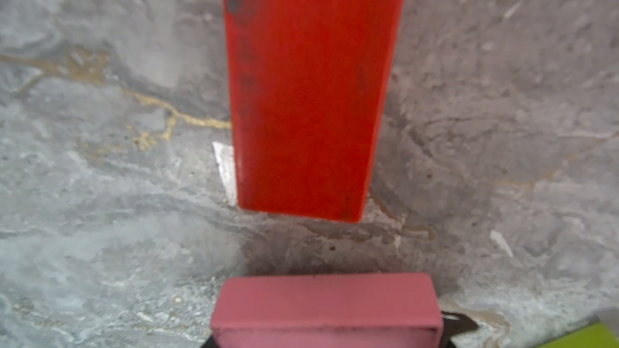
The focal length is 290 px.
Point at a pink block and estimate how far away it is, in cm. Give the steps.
Position in the image: (358, 326)
Opposite edges: (211, 328), (442, 325)
Span in the image = √((442 - 211)² + (328 - 325)²) = 231 px
True span ≈ 5.9 cm
Distance = focal length · true span / span in the image = 290 · 5.9 / 231 = 7.4 cm
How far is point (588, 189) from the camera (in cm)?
7.9
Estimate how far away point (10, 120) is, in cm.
7.0
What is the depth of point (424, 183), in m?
0.079
